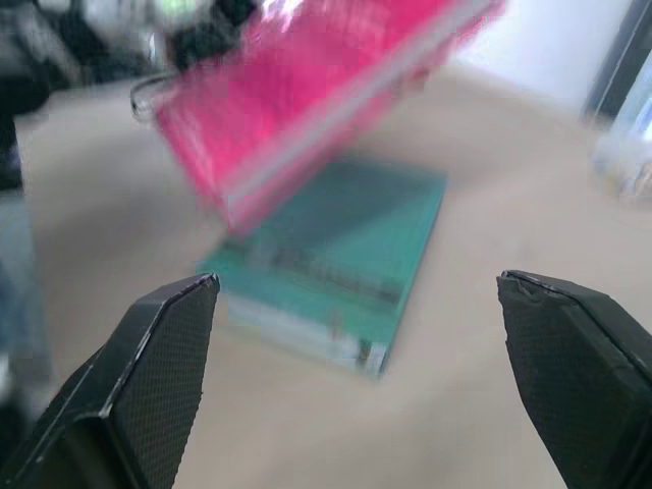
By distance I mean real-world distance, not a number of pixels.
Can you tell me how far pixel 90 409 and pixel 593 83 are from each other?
1140 mm

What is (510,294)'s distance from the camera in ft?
0.311

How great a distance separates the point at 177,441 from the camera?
7.3 centimetres

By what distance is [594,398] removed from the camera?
6.4 cm

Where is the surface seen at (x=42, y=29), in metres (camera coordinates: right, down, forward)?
(-0.273, -0.212, 0.390)

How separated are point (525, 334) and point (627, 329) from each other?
23 mm

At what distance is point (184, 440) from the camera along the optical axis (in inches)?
3.03

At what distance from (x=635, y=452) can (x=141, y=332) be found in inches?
3.06

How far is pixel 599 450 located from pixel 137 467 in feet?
0.238

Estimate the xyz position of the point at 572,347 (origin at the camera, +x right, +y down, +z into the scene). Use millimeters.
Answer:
(44, 18, 70)

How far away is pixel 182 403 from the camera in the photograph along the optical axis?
0.076 m

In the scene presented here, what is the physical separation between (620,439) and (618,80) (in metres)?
1.104

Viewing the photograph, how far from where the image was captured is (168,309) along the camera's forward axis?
7.3cm

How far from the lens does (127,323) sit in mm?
70

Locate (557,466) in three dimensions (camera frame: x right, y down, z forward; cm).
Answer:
(4.4, 4.1, 7.4)

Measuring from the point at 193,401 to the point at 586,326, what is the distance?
2.96 inches

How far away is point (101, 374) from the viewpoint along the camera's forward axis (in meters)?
0.061

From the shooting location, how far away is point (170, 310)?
0.240 ft
